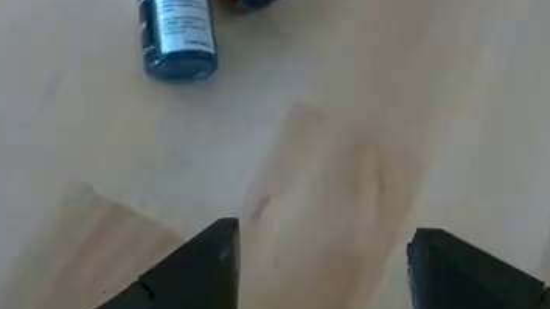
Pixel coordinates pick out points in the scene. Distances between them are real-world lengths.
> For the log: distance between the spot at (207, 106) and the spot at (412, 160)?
roughly 6.1 cm
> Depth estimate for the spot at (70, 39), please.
That's 14.2 cm.
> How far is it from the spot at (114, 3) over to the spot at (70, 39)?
Around 1.6 cm, point to point.
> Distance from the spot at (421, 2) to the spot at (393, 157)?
Close to 5.1 cm.
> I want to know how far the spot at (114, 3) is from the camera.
14.5 cm, roughly.
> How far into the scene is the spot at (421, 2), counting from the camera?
Close to 15.7 cm.
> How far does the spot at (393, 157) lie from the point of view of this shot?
Its depth is about 14.6 cm.
